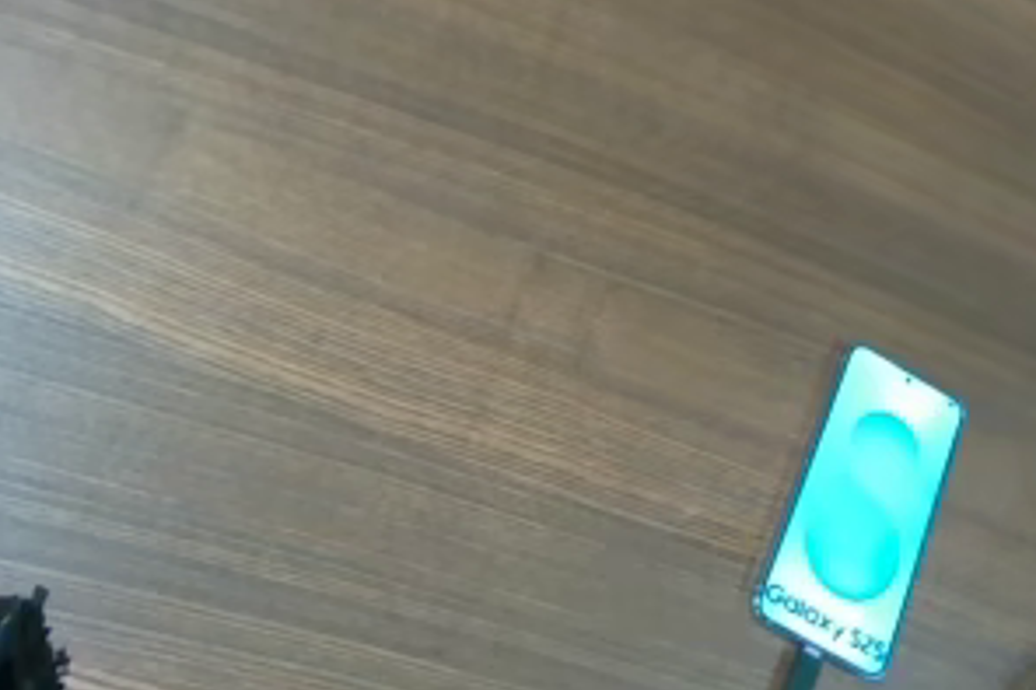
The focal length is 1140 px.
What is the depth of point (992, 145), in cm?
64.8
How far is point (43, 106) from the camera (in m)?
0.472
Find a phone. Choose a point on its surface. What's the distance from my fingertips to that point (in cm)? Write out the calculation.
Where the fingertips would meet: at (596, 668), depth ≈ 9.5 cm
Phone: at (834, 590), depth ≈ 52.1 cm
Forward = object depth - fingertip depth = 52.1 - 9.5 = 42.6 cm
Right of the fingertips ≈ 10.5 cm
Down from the fingertips ≈ 11.5 cm
Total distance = √(forward² + right² + down²) = √(42.6² + 10.5² + 11.5²) = 45.4 cm
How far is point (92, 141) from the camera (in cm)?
47.5
